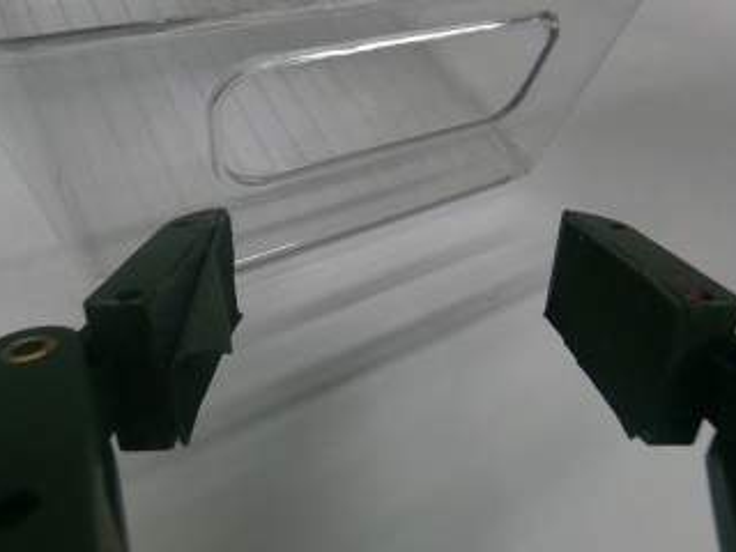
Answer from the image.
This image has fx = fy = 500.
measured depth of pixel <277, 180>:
16 centimeters
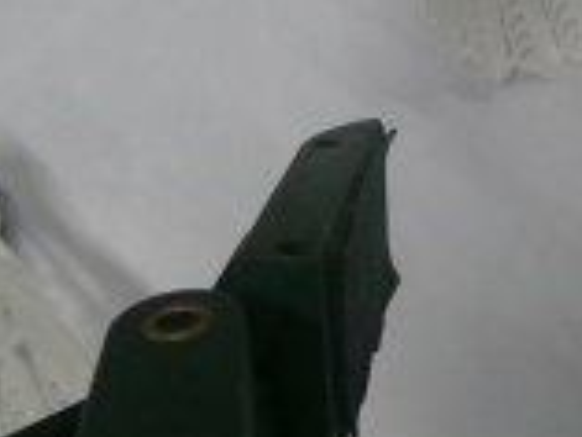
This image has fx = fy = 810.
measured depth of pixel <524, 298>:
15 centimeters
